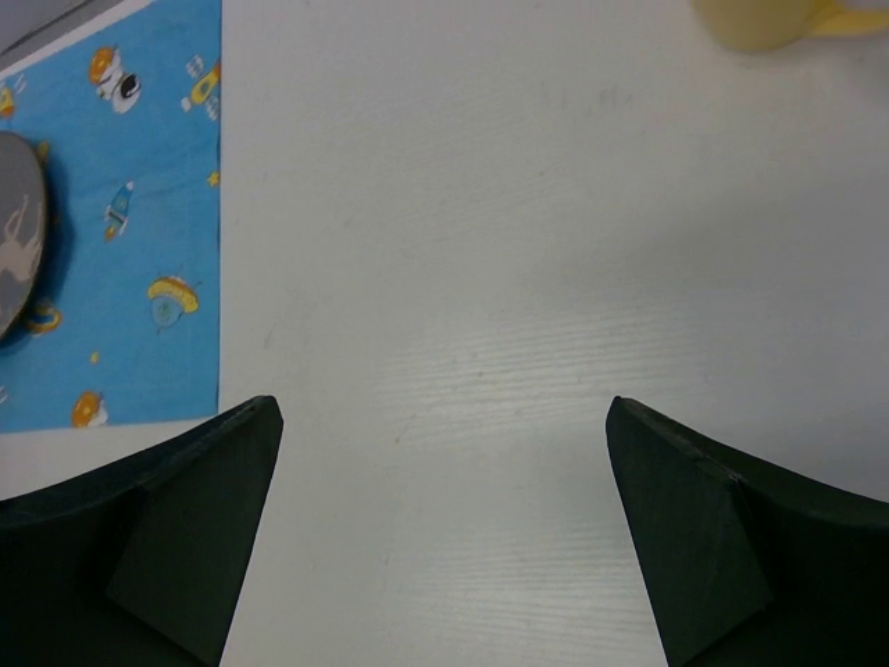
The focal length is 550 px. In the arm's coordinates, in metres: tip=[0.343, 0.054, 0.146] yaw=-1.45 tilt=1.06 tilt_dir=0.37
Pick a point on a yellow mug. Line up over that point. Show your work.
Yellow mug: pixel (742, 24)
Going straight down, the gripper lands at: (562, 411)
Error right in the image: about 0.095 m
Error up in the image: about 0.171 m
Image right, in the arm's axes = (cos(yaw), sin(yaw)) = (cos(-1.45), sin(-1.45)) = (0.121, -0.993)
Image up, in the arm's axes = (-sin(yaw), cos(yaw)) = (0.993, 0.121)
Move = error right * image right + error up * image up = 0.095 * (0.121, -0.993) + 0.171 * (0.993, 0.121) = (0.181, -0.074) m
New position = tip + move = (0.343, 0.054) + (0.181, -0.074) = (0.524, -0.020) m
Length of the move = sqrt(0.181^2 + (-0.074)^2) = 0.196 m
Already lined up (within 0.02 m)? 0.196 >= 0.02, so no
